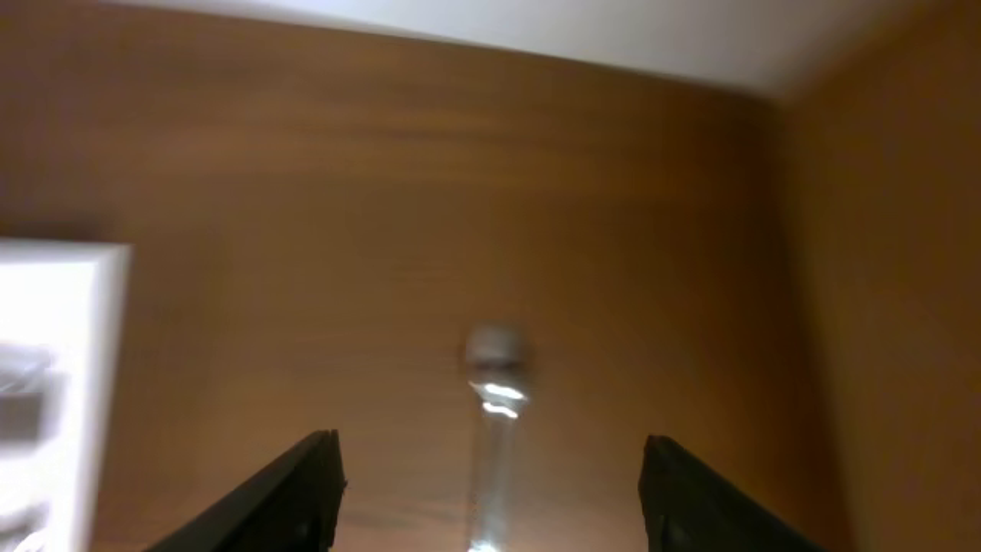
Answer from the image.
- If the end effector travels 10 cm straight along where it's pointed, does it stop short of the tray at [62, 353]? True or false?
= True
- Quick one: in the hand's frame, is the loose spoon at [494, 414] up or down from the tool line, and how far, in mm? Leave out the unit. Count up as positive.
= -197
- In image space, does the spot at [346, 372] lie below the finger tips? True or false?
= False
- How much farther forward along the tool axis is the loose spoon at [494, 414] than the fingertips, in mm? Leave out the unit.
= 245
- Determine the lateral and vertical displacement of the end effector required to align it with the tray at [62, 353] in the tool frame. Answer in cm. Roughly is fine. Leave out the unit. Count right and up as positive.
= (-25, -9)
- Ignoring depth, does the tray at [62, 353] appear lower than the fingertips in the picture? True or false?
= False
